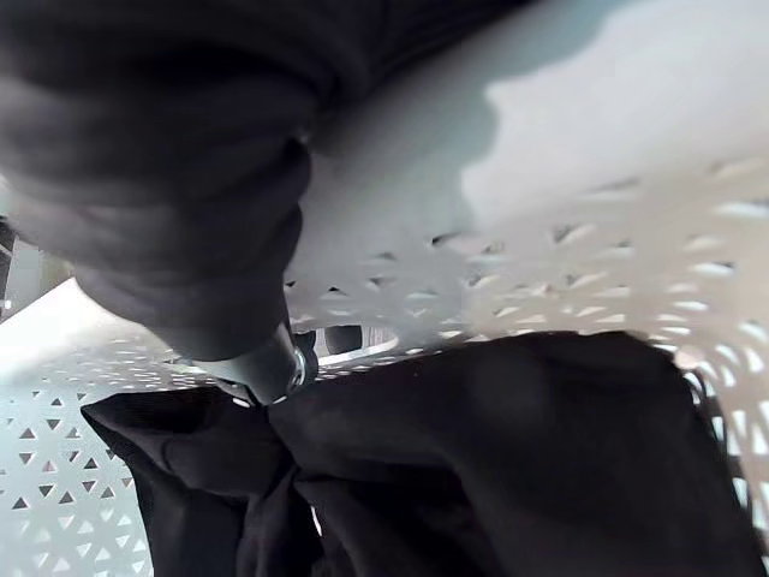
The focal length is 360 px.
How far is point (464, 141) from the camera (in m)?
0.057
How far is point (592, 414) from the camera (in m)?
0.139
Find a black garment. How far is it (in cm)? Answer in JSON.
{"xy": [535, 456], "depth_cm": 13.4}
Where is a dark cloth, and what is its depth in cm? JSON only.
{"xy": [156, 114], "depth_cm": 3.7}
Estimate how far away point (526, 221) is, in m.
0.072
